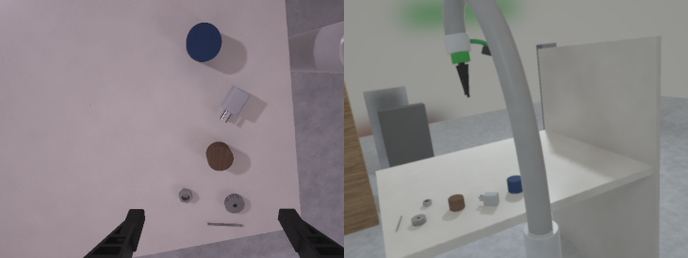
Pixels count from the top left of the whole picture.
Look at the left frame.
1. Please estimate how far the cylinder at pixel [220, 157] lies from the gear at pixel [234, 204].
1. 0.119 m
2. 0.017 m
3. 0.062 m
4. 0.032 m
1.
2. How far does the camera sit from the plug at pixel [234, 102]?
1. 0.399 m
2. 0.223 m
1.
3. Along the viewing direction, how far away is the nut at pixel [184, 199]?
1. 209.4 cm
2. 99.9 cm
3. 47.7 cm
3.
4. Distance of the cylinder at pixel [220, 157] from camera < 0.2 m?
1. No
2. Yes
1.
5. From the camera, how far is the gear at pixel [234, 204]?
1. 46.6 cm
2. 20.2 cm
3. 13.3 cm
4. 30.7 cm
1.
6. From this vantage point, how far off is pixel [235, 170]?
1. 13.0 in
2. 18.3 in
2.
